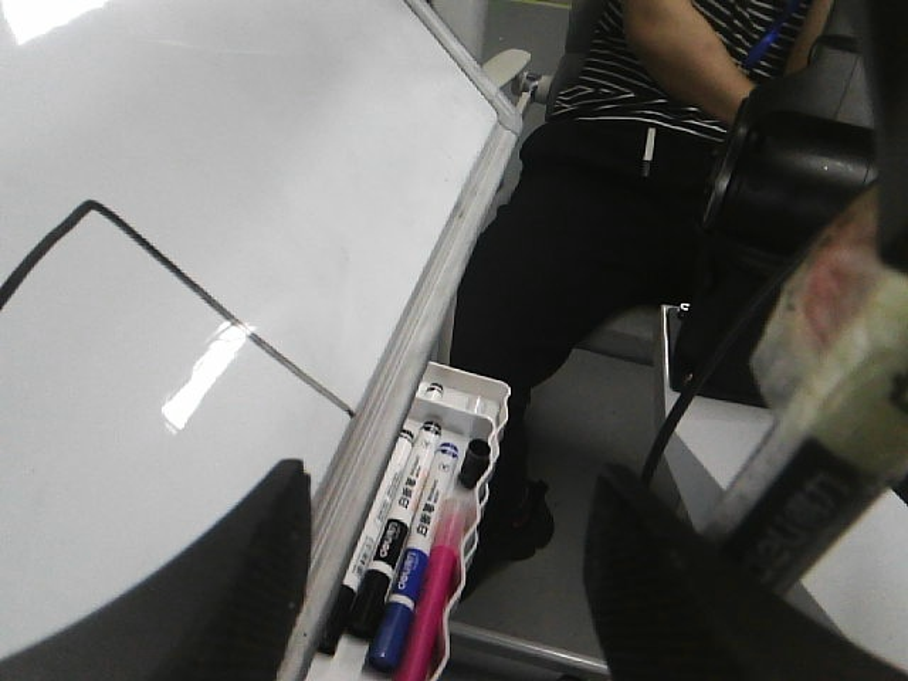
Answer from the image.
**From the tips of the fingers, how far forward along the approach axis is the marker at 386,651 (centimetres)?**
18.6 cm

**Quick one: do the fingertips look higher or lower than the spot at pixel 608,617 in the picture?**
higher

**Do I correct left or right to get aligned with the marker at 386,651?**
left

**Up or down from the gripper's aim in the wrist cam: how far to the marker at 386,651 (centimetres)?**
22.3 cm down

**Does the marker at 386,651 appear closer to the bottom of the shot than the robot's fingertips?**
yes

